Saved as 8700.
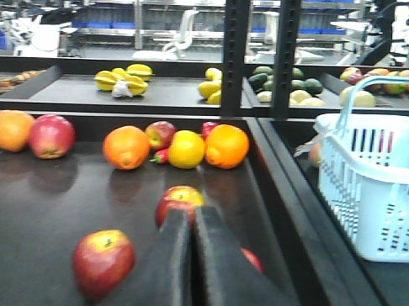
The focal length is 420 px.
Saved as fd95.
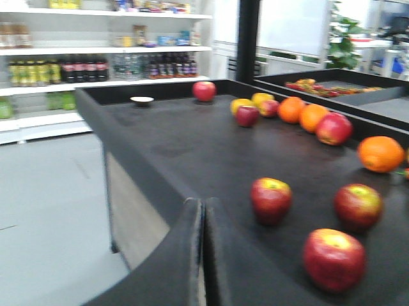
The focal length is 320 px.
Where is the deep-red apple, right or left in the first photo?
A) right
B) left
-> B
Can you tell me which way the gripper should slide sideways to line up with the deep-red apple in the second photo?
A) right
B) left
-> A
